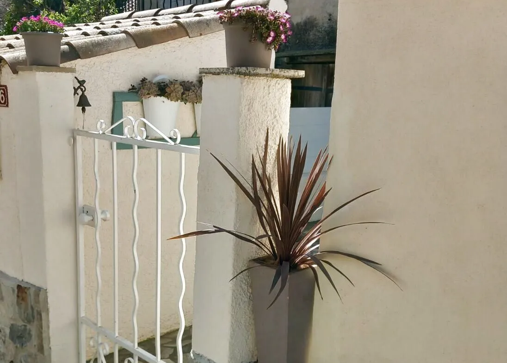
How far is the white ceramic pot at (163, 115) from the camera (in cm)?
387.5
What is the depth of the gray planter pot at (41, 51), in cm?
281.6
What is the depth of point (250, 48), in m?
1.990
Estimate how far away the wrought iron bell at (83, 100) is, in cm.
322.1
